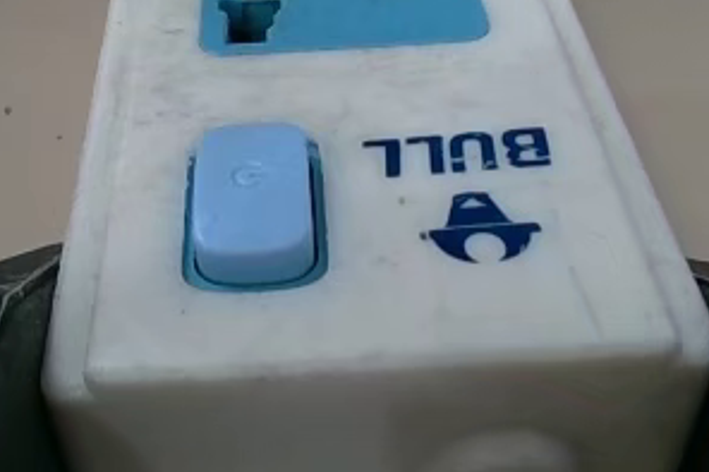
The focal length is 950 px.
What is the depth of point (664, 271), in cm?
7.9
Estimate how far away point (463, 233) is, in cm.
8.3
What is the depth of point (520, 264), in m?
0.080
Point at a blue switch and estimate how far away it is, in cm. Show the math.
Position in the image: (255, 204)
Edge pixels: (188, 207), (319, 207)
Span in pixels = 319 - 188 = 131 px
True span: about 1.2 cm
Depth = focal length * true span / span in pixels = 950 * 1.2 / 131 = 8.7 cm
